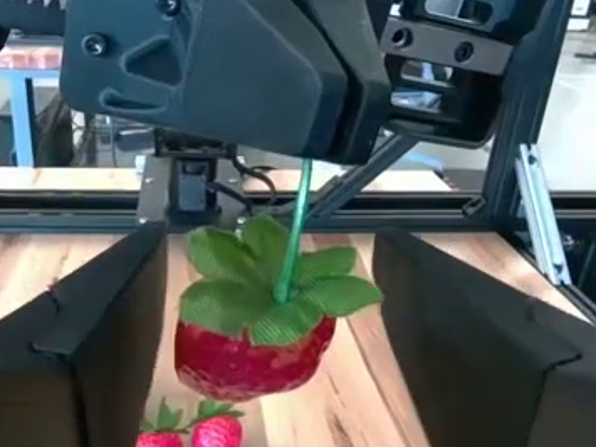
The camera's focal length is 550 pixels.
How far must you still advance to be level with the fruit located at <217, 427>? 6.7 inches
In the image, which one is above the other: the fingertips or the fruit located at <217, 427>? the fingertips
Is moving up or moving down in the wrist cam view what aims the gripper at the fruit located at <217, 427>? down
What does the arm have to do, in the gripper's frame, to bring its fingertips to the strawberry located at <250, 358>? left 0.2 inches; down 0.9 inches; back 0.1 inches
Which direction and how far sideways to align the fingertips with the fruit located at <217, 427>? left 0.6 inches
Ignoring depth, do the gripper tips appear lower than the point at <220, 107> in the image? yes
